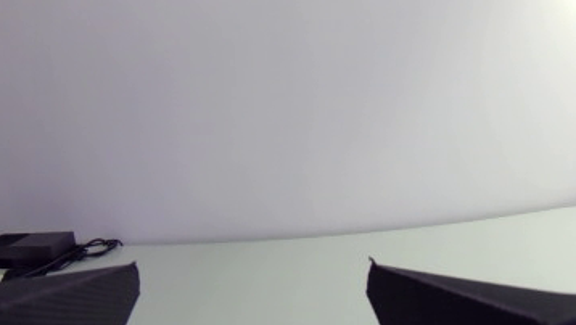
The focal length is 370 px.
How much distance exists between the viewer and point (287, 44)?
2.428ft

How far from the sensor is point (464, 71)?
750 mm

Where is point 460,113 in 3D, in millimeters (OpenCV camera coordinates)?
(396, -113, 765)

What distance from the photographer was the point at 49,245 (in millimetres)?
641

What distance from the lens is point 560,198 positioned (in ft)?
2.61

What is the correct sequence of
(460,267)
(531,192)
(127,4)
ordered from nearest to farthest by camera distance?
(460,267) → (127,4) → (531,192)

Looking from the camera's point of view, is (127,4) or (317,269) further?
(127,4)

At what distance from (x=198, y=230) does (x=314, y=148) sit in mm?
318

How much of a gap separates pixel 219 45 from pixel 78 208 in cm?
52.1

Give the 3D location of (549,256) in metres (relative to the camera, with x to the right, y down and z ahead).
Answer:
(0.485, 0.162, 0.528)

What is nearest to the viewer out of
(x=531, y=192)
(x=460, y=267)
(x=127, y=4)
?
(x=460, y=267)

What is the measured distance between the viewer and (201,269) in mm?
649

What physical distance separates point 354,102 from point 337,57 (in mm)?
102

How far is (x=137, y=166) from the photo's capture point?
77.7 cm

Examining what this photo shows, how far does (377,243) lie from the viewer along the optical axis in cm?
71.8

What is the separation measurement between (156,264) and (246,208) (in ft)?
0.76

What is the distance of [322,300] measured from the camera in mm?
508

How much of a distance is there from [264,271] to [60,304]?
590mm

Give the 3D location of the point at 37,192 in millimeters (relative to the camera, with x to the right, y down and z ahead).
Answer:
(-640, 72, 779)

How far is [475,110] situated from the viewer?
763mm

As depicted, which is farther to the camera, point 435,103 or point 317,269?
point 435,103

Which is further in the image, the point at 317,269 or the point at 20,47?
the point at 20,47

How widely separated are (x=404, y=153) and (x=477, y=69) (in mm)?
269
